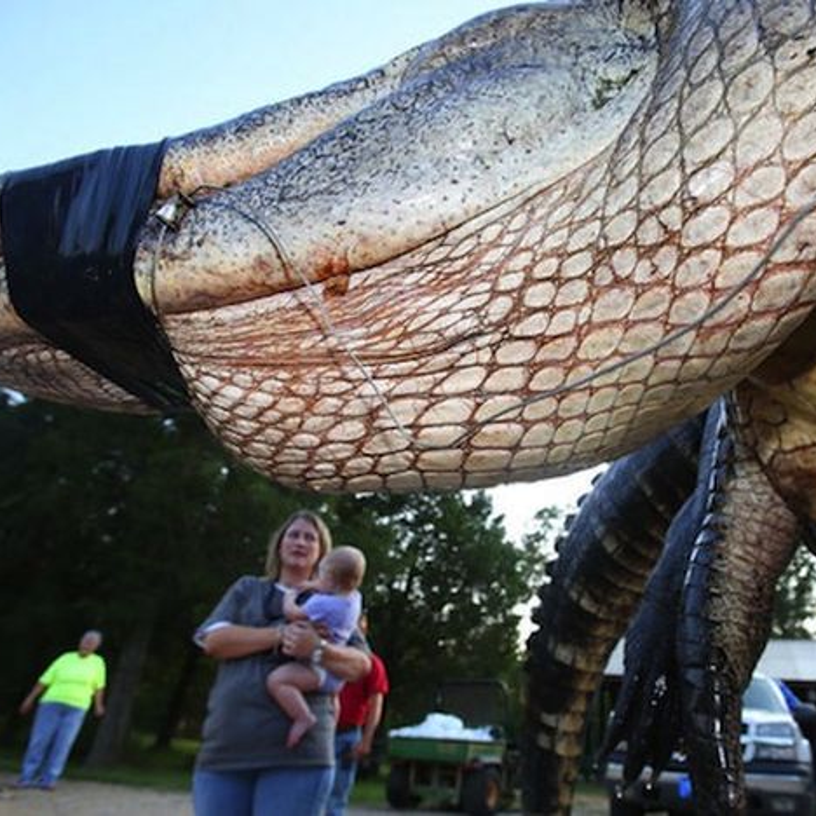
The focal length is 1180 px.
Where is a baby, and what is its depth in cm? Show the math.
Position in the image: (333, 618)
Edge pixels: (286, 743), (349, 548)
Span in the image = √((349 - 286)² + (743 - 548)²) = 205 px
True span ≈ 58.0 cm
Distance from the camera = focal length · true span / span in the image = 1180 · 58.0 / 205 = 333.9 cm
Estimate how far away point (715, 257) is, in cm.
222.2
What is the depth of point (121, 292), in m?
2.236
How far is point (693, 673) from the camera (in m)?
2.878
